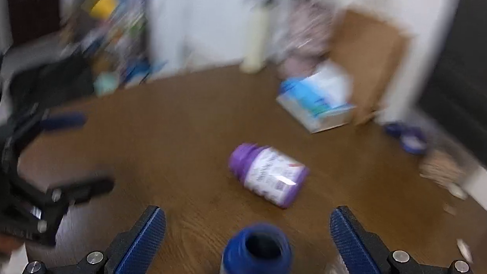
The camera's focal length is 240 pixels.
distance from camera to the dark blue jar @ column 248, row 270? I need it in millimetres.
169
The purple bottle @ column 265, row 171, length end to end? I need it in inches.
4.1
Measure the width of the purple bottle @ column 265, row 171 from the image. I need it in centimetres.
6.3
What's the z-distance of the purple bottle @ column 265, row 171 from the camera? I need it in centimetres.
30.1
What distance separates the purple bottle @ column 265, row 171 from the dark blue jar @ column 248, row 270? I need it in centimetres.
14.8
